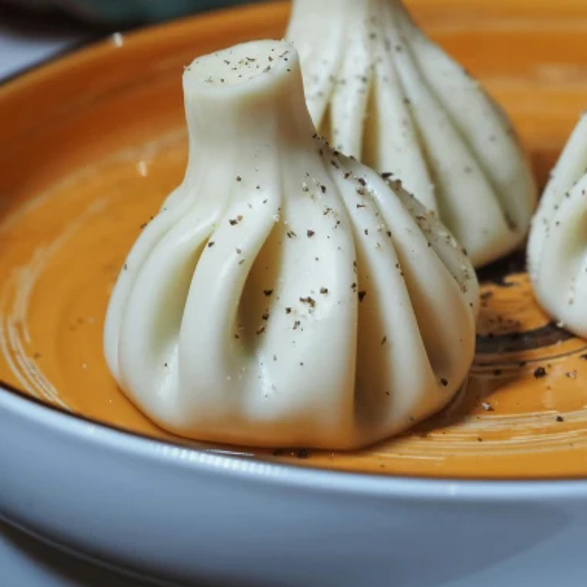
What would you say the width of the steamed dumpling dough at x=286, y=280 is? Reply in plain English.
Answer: The true width of the steamed dumpling dough at x=286, y=280 is 6.0 centimeters.
